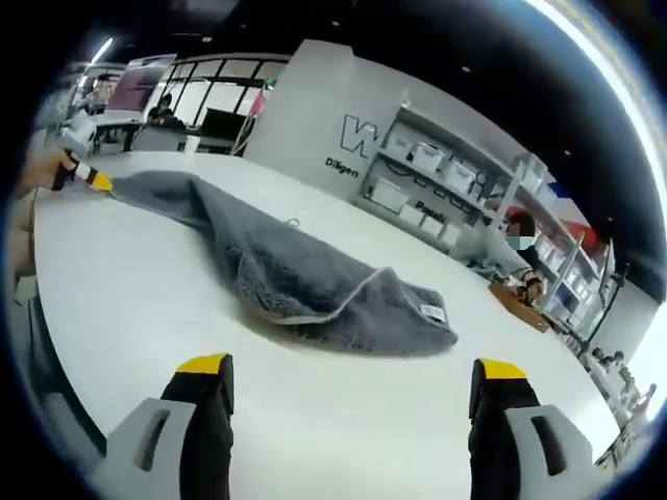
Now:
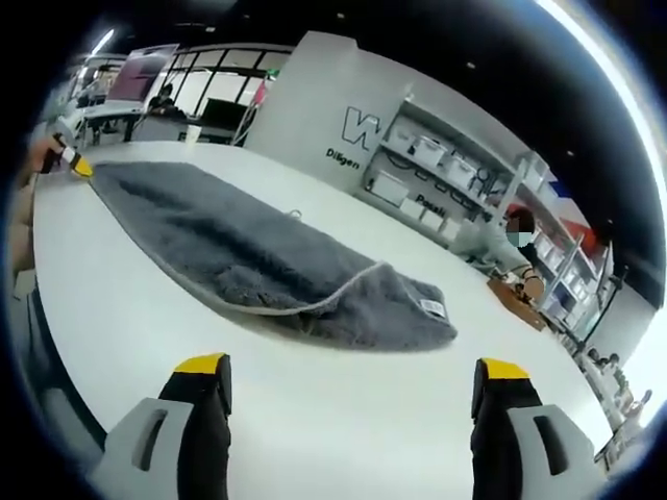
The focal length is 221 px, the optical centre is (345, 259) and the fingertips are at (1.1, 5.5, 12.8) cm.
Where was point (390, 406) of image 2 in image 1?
[389, 412]
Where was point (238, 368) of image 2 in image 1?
[239, 373]
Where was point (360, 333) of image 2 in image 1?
[356, 337]
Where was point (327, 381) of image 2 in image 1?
[328, 386]
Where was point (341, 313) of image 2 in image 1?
[340, 317]
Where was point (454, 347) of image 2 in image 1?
[455, 352]
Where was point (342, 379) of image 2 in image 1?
[342, 384]
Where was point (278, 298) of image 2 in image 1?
[282, 304]
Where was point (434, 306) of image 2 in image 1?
[434, 311]
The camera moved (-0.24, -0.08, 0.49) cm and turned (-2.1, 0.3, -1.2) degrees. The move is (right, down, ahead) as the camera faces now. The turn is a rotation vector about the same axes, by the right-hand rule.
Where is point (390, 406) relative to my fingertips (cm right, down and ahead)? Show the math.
Same point in image 1: (389, 412)
Lens distortion: too large to triangulate
Depth by eye ≈ 16.4 cm
Right of the camera ≈ 4.0 cm
Down from the camera ≈ 13.3 cm
Offset = (right, down, depth) - fingertips = (4.0, 13.3, 16.4) - (1.1, 5.5, 12.8) = (2.9, 7.8, 3.6) cm
Would the fingertips close on that exact spot? no
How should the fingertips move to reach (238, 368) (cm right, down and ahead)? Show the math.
Same point in image 1: (239, 373)
Lens distortion: too large to triangulate
Depth by eye ≈ 13.6 cm
Right of the camera ≈ -8.0 cm
Down from the camera ≈ 8.1 cm
Offset = (right, down, depth) - fingertips = (-8.0, 8.1, 13.6) - (1.1, 5.5, 12.8) = (-9.1, 2.6, 0.8) cm
Would the fingertips close on that exact spot? no
